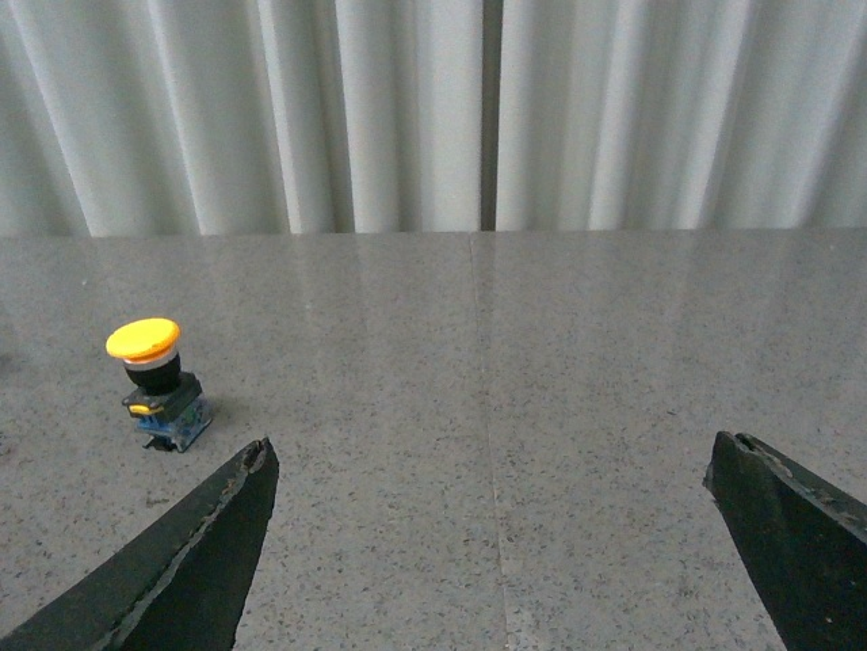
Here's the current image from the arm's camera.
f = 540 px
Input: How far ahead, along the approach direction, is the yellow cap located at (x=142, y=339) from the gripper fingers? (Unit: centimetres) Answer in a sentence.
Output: The along-axis distance from the fingertips to the yellow cap located at (x=142, y=339) works out to 18.1 cm.
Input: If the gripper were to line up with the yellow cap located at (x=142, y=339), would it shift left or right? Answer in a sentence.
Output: In the photo, the yellow cap located at (x=142, y=339) is found to the left of the gripper.
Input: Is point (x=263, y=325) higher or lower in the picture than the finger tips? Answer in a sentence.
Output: Point (x=263, y=325) is higher in the picture.
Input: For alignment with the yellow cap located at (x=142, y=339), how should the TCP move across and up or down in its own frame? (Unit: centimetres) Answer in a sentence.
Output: Aligning the claw with the yellow cap located at (x=142, y=339) in gripper coordinates takes 17.2 cm to the left and 8.4 cm down.
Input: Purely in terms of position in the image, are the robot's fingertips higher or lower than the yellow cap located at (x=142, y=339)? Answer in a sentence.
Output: The robot's fingertips are lower in the image.
